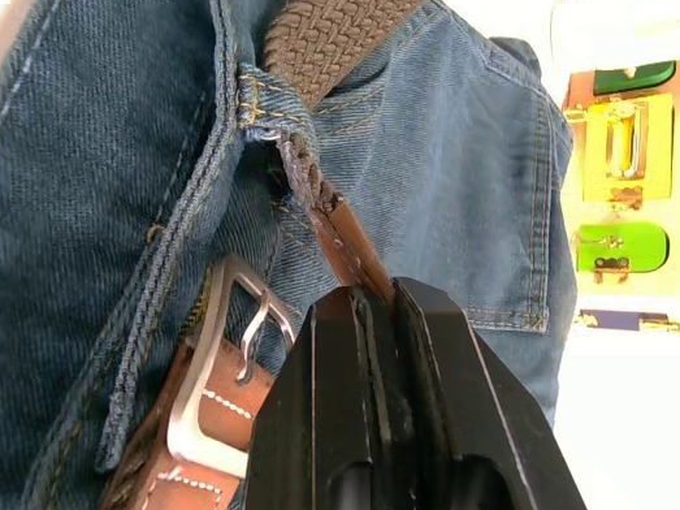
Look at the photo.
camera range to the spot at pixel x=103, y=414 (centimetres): 8.9
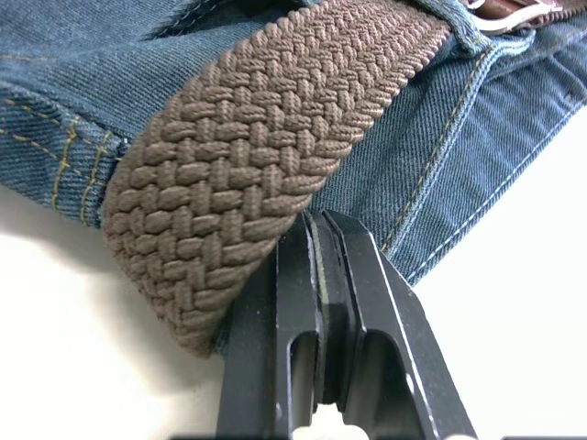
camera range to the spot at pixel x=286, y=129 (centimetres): 6.6
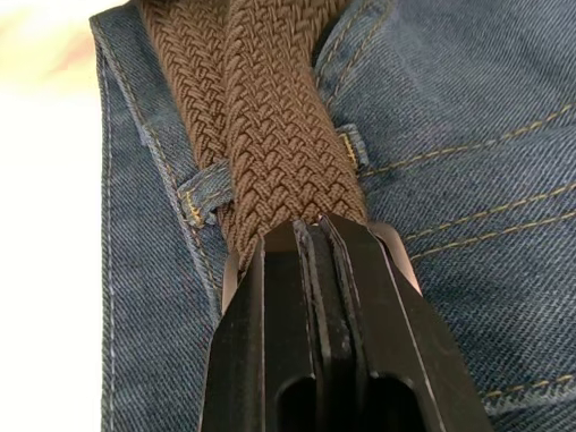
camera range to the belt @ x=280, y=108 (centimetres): 11.3
